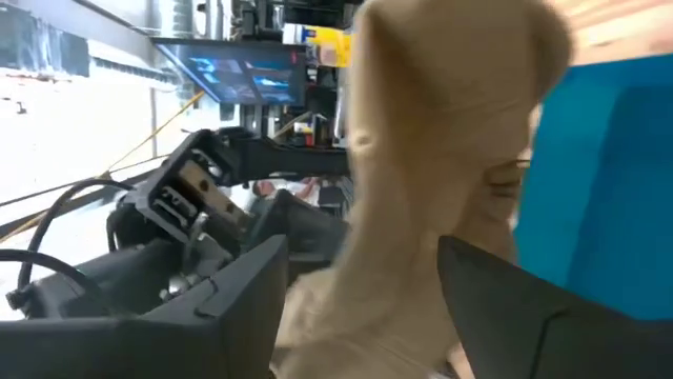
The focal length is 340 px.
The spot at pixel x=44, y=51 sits 2136 millimetres from the camera.
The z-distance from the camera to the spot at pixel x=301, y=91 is 1179 millimetres.
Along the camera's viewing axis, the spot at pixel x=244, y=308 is 66 millimetres out.
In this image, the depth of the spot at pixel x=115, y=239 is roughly 267 millimetres.
